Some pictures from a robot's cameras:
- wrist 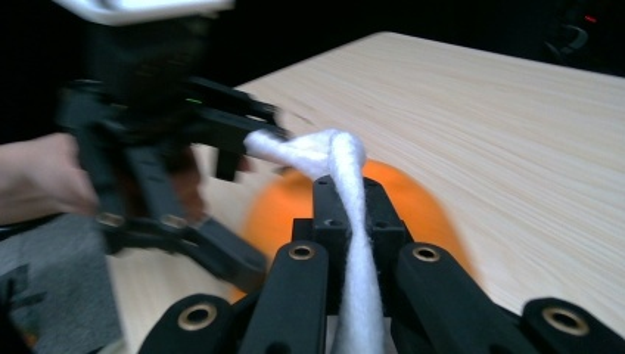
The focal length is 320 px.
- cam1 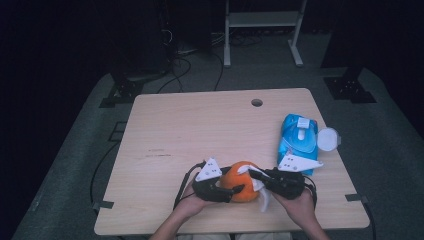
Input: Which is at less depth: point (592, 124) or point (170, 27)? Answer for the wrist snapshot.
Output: Point (170, 27)
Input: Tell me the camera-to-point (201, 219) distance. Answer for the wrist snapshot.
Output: 5.2 inches
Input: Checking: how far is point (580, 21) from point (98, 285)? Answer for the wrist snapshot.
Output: 90.3 inches
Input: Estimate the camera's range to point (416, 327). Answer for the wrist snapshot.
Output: 2.5 inches
